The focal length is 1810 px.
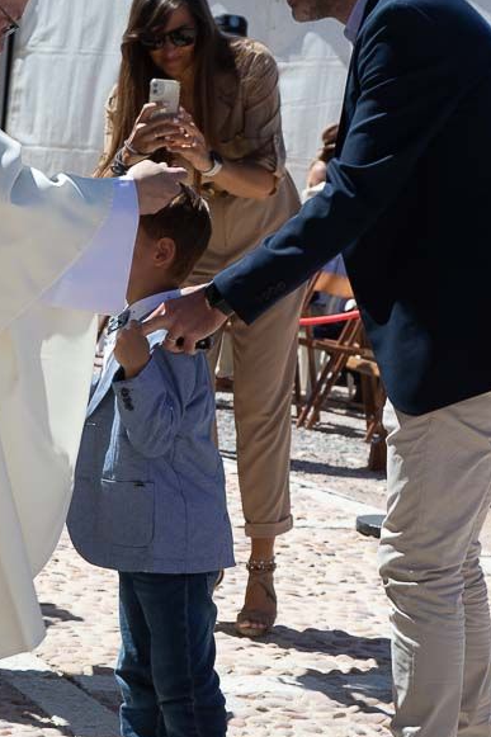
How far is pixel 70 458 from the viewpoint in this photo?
438cm

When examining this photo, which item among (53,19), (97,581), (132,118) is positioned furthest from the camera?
(53,19)

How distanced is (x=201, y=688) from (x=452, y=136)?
4.50ft

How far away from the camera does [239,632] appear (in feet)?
20.9

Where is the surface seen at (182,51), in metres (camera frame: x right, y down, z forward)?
(-0.21, -1.05, 5.98)

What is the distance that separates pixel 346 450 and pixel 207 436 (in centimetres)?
723

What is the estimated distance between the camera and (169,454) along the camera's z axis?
4.16 metres

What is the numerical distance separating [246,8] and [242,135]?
9.29 m

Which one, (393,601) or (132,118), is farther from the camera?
(132,118)

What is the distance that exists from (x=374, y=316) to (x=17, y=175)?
2.91 feet

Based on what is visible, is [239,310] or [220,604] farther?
[220,604]

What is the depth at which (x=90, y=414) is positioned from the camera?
4.33 m

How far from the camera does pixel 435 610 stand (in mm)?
4161

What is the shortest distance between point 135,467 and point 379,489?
6.05 metres

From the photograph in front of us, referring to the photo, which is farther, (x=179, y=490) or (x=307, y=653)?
(x=307, y=653)

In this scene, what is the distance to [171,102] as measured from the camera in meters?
4.96

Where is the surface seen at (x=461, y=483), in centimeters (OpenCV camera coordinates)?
(49, 26, 412)

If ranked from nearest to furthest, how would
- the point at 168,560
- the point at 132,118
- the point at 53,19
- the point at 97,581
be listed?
the point at 168,560
the point at 132,118
the point at 97,581
the point at 53,19

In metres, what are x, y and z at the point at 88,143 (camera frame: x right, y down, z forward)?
(-1.44, -2.06, 16.57)

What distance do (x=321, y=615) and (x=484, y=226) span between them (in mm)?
3034

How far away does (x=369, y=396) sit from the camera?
40.5ft

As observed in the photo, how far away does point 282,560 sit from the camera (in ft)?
25.6

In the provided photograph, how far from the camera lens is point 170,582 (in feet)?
13.5
